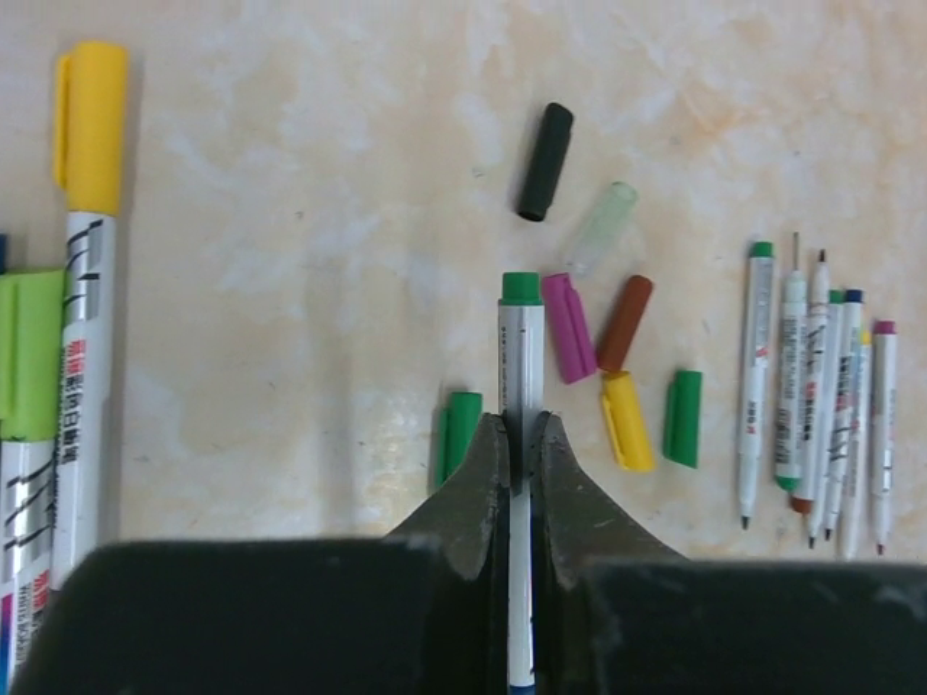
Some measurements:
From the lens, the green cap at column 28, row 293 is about 14 centimeters away.
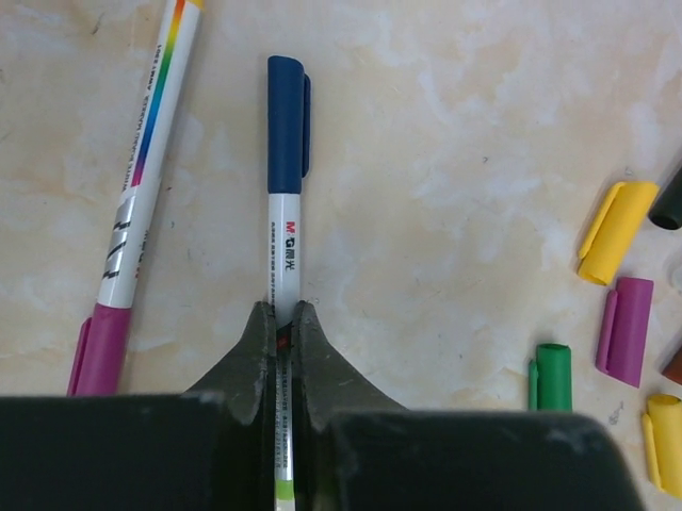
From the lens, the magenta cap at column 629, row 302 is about 17 centimeters away.
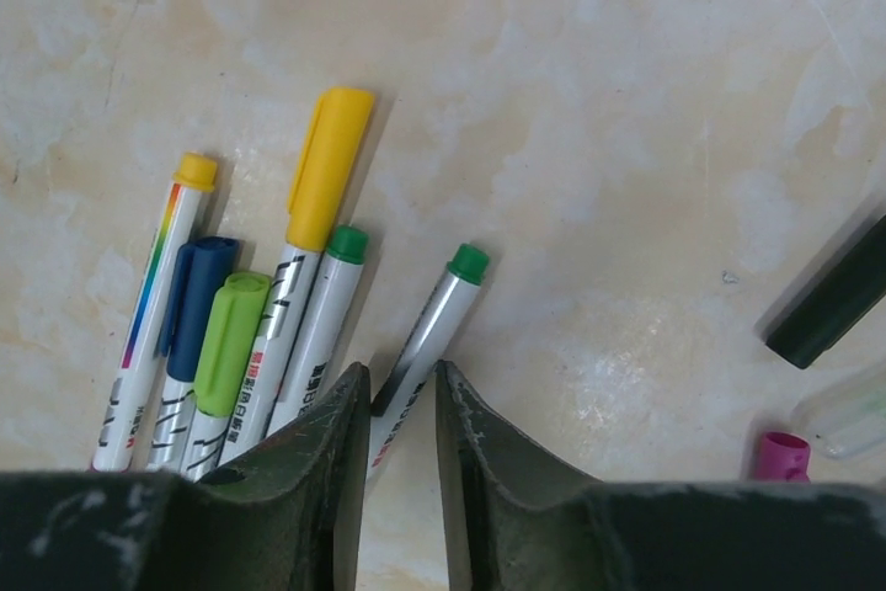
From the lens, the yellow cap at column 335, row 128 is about 13 centimeters away.
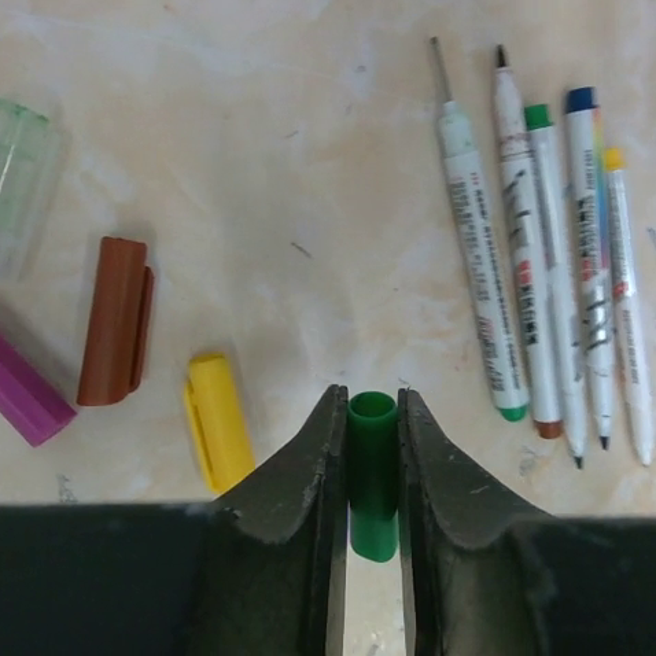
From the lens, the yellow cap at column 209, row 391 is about 16 centimeters away.
